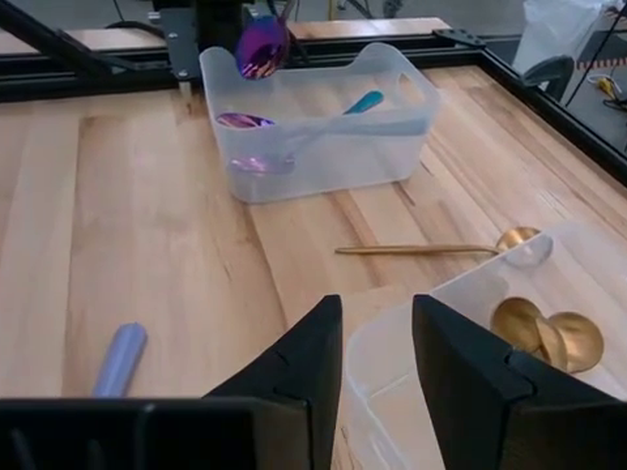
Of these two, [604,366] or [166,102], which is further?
[166,102]

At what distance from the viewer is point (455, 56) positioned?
0.593 meters

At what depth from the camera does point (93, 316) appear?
29.1 centimetres

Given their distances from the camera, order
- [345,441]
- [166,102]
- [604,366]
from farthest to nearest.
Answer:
1. [166,102]
2. [604,366]
3. [345,441]

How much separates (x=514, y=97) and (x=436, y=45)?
0.489 ft

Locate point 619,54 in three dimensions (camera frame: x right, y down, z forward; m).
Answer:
(2.196, -1.298, 2.867)

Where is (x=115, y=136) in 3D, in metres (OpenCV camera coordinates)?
(-0.195, -0.098, 0.435)

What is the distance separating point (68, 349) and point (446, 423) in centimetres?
26.5

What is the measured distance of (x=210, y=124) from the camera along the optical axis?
1.503 ft

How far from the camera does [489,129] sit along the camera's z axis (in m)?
0.487

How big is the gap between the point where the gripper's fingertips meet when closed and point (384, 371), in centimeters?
17.9

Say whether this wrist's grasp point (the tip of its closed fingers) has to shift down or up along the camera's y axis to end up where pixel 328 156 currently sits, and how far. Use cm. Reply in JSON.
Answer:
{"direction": "up", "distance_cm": 8.7}

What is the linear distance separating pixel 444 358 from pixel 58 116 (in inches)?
19.32

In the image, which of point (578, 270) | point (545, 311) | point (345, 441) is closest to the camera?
point (345, 441)

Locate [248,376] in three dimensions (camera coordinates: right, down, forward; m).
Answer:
(-0.010, 0.021, 0.064)

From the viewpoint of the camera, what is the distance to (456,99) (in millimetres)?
533

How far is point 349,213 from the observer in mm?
375

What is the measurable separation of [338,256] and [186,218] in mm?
131

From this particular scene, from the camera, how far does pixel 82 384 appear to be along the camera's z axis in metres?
0.258

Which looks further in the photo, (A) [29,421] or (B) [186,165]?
(B) [186,165]

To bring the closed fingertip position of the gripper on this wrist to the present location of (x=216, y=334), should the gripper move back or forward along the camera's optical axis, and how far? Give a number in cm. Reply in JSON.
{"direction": "forward", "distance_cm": 17.8}

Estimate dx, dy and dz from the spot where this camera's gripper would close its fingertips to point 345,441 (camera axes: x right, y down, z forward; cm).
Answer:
(0.0, 10.0, 13.3)

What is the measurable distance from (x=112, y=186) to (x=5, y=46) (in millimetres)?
289

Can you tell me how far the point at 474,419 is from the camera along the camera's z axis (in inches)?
2.71

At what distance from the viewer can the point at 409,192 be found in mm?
399

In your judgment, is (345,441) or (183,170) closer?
(345,441)

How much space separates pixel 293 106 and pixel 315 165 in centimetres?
14.8
